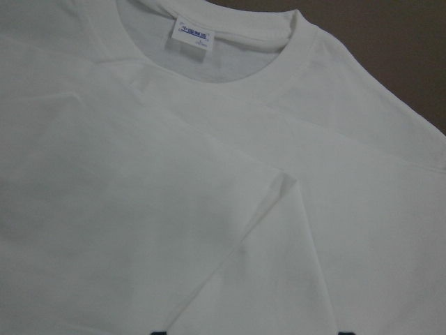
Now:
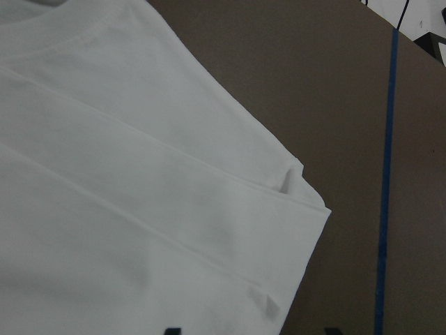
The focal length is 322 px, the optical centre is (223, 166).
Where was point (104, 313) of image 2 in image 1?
[359, 274]
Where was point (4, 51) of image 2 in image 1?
[258, 93]
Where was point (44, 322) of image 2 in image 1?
[328, 282]
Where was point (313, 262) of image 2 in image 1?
out of view
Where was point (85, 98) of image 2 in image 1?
[310, 119]
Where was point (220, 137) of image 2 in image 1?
[399, 135]
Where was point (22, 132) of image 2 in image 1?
[283, 150]
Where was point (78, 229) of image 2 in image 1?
[331, 216]
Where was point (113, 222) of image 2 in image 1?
[349, 209]
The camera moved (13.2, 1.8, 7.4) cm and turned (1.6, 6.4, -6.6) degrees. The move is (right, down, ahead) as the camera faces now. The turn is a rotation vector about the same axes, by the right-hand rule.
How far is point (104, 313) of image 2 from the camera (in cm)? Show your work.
Match in image 1: (359, 274)
Lens distortion: small
With the camera's turn undone = (359, 274) rotated by (-1.6, -6.4, 6.6) degrees = (306, 292)
Disparity in x = 306 − 104 = 202 px
Pixels from centre = 306 − 223 = 83 px
Depth = (focal length × move right − pixels from centre × move ahead) / disparity = (322 × 13.2 − 83 × 7.4) / 202 = (4250.4 − 614.2) / 202 = 3636.2 / 202 = 18.0 cm
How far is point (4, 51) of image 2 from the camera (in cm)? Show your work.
Match in image 1: (258, 93)
Lens distortion: small
With the camera's turn undone = (258, 93) rotated by (-1.6, -6.4, 6.6) degrees = (229, 105)
Disparity in x = 229 − 4 = 225 px
Pixels from centre = 229 − 223 = 6 px
Depth = (focal length × move right − pixels from centre × move ahead) / disparity = (322 × 13.2 − 6 × 7.4) / 225 = (4250.4 − 44.4) / 225 = 4206 / 225 = 18.7 cm
